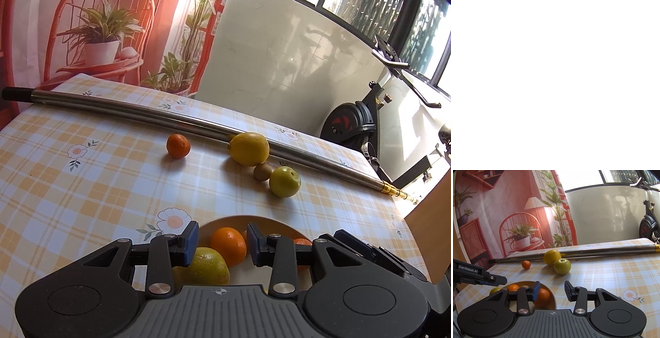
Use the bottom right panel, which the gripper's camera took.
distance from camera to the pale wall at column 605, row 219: 110.2 cm
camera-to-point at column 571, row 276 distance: 25.4 cm
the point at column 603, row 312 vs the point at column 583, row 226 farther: The point at column 583, row 226
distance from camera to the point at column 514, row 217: 76.0 cm
